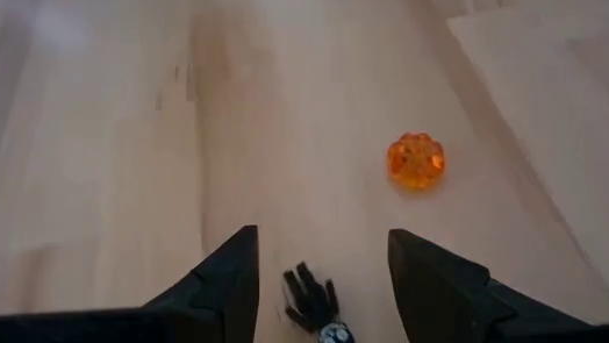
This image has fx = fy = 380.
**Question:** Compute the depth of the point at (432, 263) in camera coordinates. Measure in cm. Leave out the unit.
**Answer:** 8.2

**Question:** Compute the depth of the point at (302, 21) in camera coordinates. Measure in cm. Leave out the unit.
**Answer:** 22.5

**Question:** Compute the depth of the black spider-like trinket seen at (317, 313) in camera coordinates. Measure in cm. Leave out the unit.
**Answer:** 12.8

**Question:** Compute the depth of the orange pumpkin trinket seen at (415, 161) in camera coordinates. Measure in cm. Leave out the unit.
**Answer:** 15.3

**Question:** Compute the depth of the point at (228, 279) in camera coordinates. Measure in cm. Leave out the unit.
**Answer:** 7.1

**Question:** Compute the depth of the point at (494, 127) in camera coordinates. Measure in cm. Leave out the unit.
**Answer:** 16.6

